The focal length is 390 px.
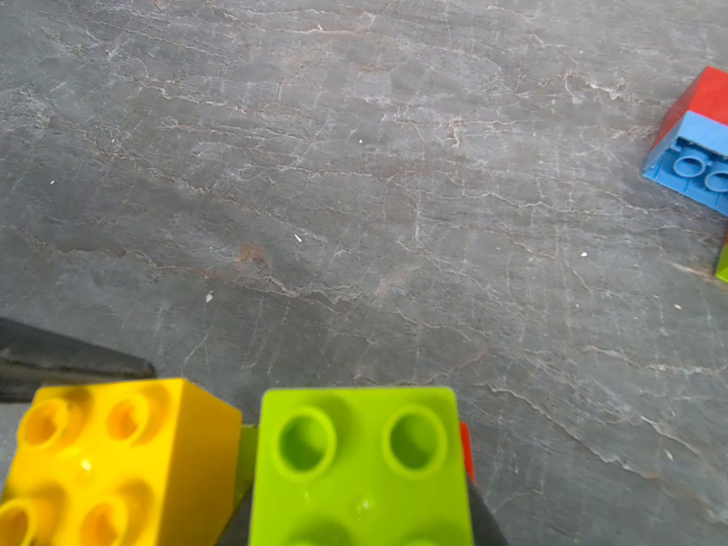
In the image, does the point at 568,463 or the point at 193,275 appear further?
the point at 193,275

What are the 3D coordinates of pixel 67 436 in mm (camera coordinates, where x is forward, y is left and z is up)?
(74, 56, -29)

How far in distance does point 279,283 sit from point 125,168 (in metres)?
0.121

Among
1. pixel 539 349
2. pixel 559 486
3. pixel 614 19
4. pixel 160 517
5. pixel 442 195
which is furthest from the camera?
pixel 614 19

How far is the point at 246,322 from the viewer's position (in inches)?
7.44

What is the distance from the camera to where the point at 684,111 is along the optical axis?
0.206 meters

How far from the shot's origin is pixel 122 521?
67 mm

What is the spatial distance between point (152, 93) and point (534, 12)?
27.9 cm

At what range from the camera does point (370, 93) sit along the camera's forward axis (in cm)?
25.0

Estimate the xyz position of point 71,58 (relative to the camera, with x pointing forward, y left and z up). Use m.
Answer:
(0.264, 0.208, 0.143)

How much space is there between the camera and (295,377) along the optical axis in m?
0.179

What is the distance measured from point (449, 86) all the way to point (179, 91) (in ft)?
0.591

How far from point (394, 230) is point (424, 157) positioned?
51 millimetres

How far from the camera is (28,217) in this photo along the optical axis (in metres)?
0.212

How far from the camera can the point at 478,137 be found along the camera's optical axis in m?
0.235

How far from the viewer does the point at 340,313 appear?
0.191 meters

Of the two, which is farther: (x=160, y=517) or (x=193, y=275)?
(x=193, y=275)

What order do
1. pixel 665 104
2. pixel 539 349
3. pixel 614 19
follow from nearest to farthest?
pixel 539 349 → pixel 665 104 → pixel 614 19

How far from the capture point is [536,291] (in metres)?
0.196

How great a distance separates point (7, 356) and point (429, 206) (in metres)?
0.183

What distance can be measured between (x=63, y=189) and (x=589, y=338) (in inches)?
11.52

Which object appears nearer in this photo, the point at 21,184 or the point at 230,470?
the point at 230,470

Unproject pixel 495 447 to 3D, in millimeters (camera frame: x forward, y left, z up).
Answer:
(168, -55, -68)
